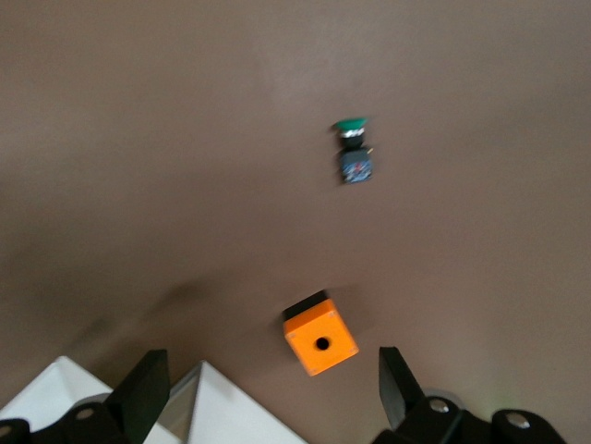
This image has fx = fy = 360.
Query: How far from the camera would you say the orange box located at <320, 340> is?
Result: 49.2 centimetres.
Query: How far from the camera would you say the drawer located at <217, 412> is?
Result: 46.4 centimetres.
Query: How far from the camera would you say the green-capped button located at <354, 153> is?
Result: 45.3 centimetres.
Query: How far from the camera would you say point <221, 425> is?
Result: 45.0 centimetres.
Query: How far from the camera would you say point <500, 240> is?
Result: 53.8 centimetres.
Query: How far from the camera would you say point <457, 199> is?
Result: 51.2 centimetres.
